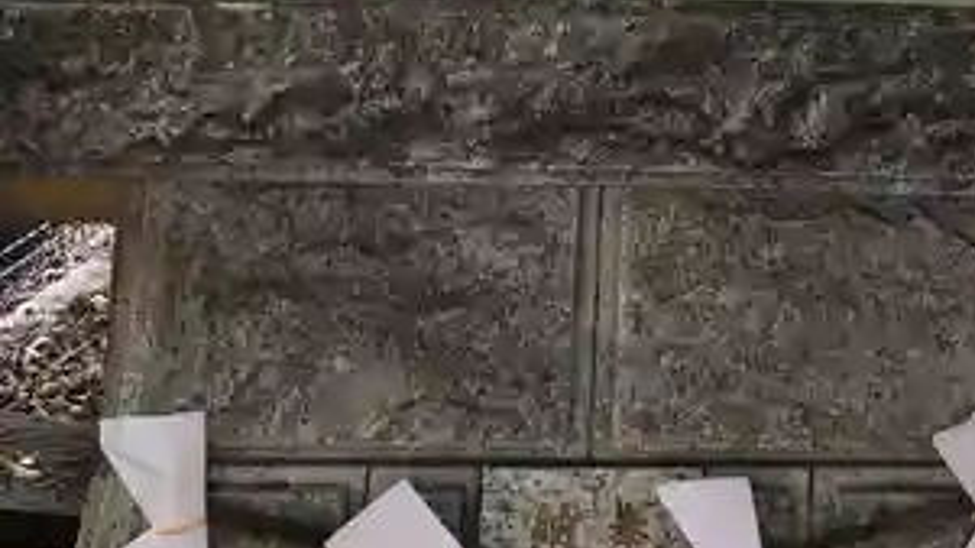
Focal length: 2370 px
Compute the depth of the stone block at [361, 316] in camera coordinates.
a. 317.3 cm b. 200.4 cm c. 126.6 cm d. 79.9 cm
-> b
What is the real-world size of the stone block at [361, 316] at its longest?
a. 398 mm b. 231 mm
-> a
